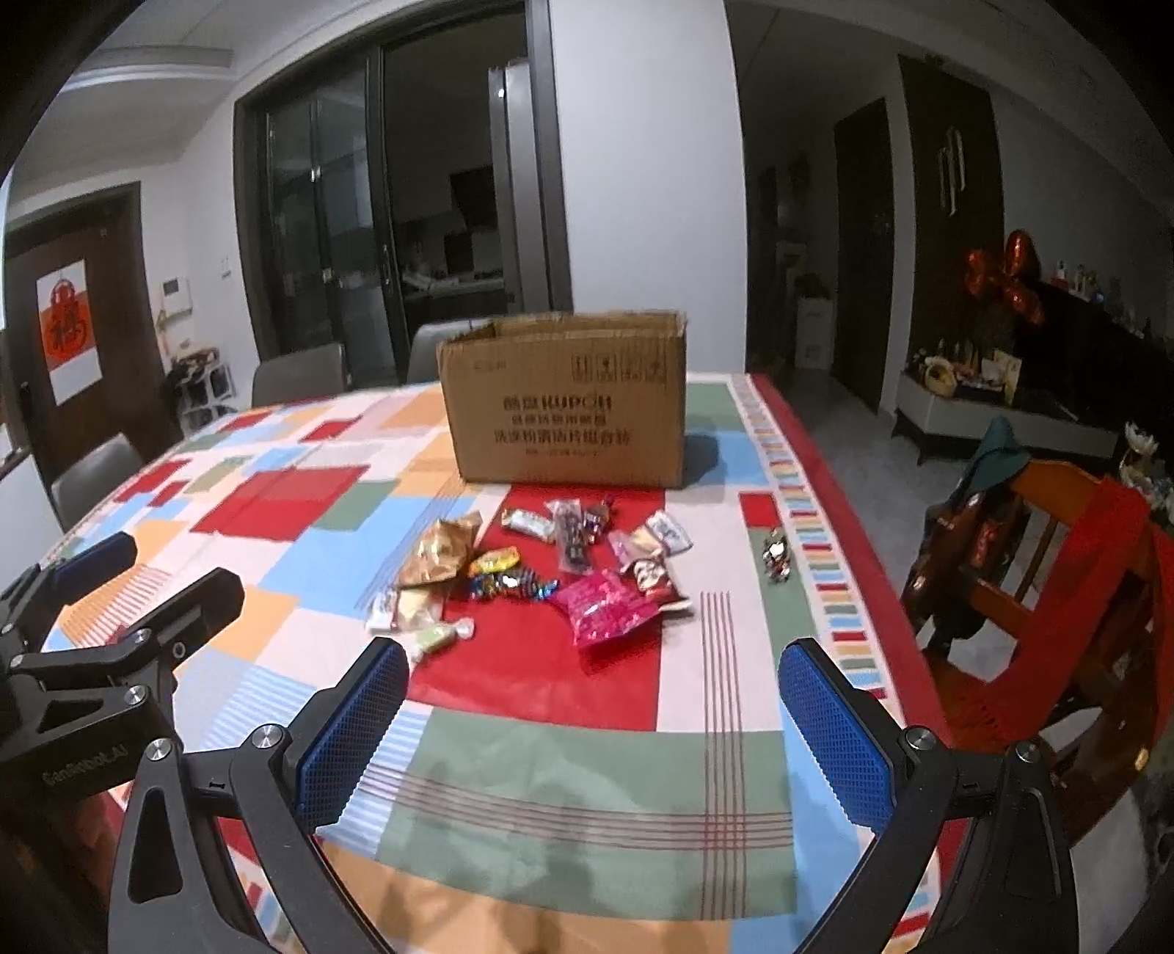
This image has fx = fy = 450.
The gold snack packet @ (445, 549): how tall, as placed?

The gold snack packet @ (445, 549) stands 4 cm high.

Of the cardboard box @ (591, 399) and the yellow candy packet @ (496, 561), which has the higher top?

Of the cardboard box @ (591, 399) and the yellow candy packet @ (496, 561), the cardboard box is taller.

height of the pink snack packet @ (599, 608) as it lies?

As it sits, the pink snack packet @ (599, 608) is 3 cm tall.

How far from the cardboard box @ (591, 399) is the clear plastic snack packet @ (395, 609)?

A straight line from the clear plastic snack packet @ (395, 609) to the cardboard box @ (591, 399) would be 24 cm long.

